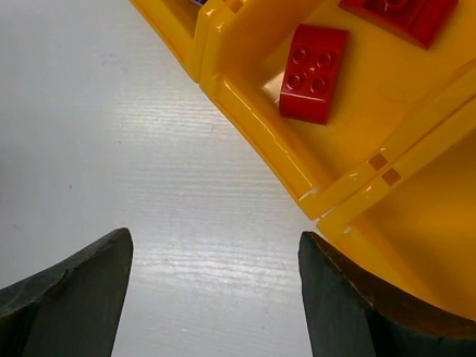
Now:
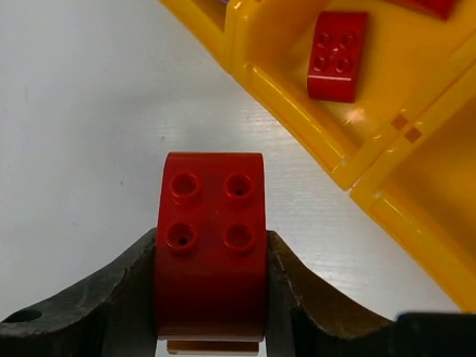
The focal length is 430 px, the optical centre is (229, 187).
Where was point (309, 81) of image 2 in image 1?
[282, 98]
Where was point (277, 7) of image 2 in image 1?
[254, 18]
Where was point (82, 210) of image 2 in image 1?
[23, 212]
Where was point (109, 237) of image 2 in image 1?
[53, 244]
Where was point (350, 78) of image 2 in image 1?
[324, 100]
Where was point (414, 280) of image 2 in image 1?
hidden
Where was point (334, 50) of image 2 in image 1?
[311, 69]
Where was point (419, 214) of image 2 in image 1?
[387, 252]
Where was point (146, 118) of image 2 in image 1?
[100, 118]
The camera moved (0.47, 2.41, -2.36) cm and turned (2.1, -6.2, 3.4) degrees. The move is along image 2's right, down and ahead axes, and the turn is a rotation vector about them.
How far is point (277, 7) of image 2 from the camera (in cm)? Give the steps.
Match in image 1: (254, 18)
Lens distortion: small
Without the rotation = (254, 18) rotated by (-2.1, 6.2, -3.4) degrees = (291, 32)
Disparity in y = 32 - 7 = 25 px
Pixels from centre = 32 - 187 = -155 px
Depth = (focal length * move down - pixels from centre * move ahead) / disparity = (430 * 2.41 - (-155) * (-2.36)) / 25 = (1036.3 - 365.8) / 25 = 670.5 / 25 = 26.8 cm
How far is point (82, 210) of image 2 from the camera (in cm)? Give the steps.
Match in image 1: (23, 212)
Lens distortion: small
Without the rotation = (23, 212) rotated by (-2.1, 6.2, -3.4) degrees = (79, 237)
Disparity in y = 237 - 210 = 27 px
Pixels from centre = 237 - 187 = 50 px
Depth = (focal length * move down - pixels from centre * move ahead) / disparity = (430 * 2.41 - 50 * (-2.36)) / 27 = (1036.3 - (-118)) / 27 = 1154.3 / 27 = 42.8 cm
